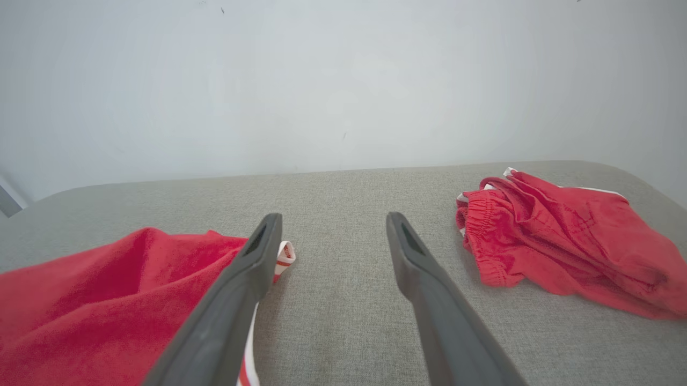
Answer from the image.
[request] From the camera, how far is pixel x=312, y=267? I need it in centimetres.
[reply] About 24.0 centimetres.
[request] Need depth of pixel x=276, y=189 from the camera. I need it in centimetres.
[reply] Looks like 37.1 centimetres.
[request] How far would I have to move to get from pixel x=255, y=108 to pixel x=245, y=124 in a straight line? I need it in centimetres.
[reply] Around 4.5 centimetres.
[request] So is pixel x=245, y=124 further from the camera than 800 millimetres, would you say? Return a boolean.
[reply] False
